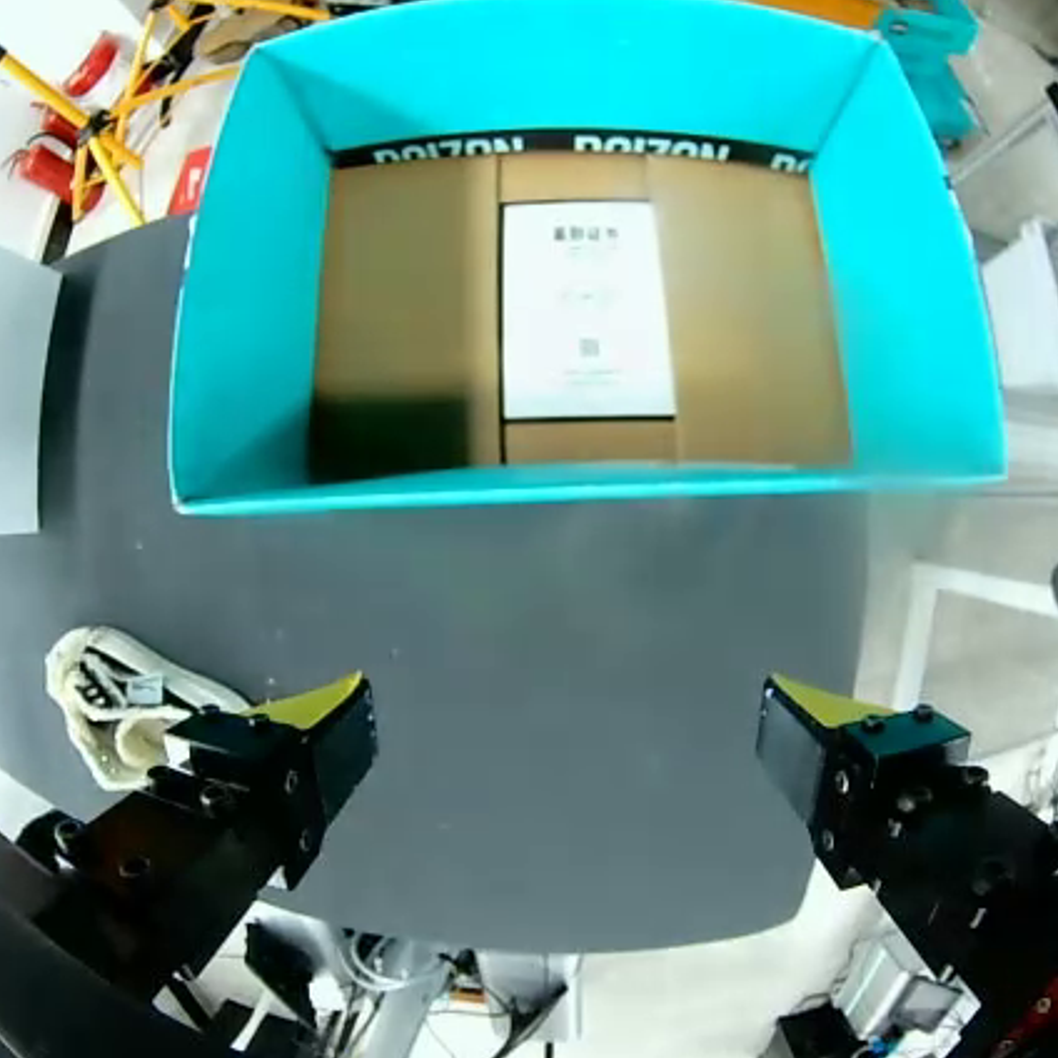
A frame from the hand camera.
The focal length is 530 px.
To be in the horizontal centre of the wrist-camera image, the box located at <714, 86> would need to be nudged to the left.
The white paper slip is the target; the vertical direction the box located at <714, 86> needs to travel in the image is down.
